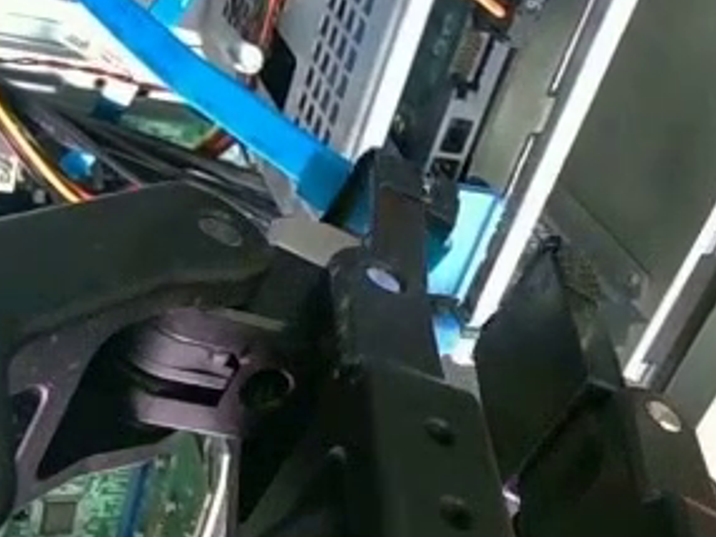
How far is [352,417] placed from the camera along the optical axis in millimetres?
91

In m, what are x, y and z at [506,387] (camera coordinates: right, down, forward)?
(0.022, 0.017, 0.144)

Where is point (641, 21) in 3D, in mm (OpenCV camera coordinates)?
(79, -69, 277)

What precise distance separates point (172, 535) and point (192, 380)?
0.27 m

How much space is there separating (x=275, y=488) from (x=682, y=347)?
158 mm

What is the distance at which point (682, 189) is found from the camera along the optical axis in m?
0.25

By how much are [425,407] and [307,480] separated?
0.55 inches

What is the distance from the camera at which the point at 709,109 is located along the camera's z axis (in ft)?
0.80

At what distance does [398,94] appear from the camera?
0.654ft

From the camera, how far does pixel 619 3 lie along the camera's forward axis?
0.20 meters

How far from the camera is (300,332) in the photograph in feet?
0.36

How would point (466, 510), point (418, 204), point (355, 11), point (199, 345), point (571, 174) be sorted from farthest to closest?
point (571, 174), point (355, 11), point (418, 204), point (199, 345), point (466, 510)

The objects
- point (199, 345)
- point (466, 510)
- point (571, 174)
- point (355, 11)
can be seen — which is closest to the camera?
point (466, 510)

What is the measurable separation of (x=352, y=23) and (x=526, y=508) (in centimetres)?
13.0

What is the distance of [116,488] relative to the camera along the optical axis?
418 millimetres

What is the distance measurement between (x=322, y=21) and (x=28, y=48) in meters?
0.13

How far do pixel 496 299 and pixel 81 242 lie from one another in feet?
0.47

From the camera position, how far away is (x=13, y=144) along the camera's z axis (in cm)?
26.0

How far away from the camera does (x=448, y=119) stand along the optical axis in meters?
0.20

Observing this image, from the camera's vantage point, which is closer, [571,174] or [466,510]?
[466,510]

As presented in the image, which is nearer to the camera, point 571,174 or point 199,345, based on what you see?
point 199,345

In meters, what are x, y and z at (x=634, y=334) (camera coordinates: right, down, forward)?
(0.068, 0.016, 0.242)

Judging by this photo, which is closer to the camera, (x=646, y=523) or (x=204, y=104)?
(x=646, y=523)
